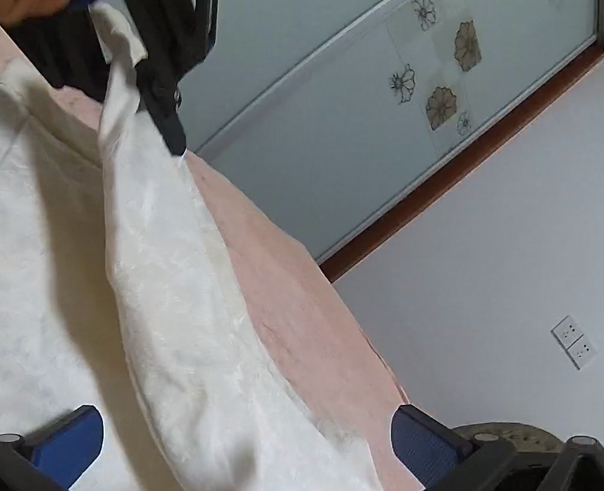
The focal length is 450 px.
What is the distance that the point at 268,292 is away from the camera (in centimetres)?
50.7

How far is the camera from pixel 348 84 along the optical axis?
3.986ft

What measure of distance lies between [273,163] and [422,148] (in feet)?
2.173

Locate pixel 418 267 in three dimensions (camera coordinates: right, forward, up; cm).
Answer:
(47.3, 176.6, -7.9)

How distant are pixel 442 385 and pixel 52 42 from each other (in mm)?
1632

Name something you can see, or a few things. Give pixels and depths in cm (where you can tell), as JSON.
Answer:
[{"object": "wall socket", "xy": [574, 341], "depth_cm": 141.0}, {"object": "white pants", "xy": [45, 287]}]

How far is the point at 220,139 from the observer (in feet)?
3.661

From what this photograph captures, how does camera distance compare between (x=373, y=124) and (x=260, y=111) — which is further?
(x=373, y=124)

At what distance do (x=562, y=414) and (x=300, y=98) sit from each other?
4.454ft

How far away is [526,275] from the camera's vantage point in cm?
158.1

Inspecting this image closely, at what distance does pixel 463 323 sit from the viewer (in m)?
1.610

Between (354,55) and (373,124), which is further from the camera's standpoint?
(373,124)

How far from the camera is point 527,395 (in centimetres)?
140.5

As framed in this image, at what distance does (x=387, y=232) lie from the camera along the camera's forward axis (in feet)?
6.039

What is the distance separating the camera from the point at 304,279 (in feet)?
2.387

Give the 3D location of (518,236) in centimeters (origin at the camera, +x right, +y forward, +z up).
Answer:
(86.9, 164.5, 5.9)

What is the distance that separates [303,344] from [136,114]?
1.150 ft

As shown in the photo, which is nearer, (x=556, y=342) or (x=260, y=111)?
(x=260, y=111)
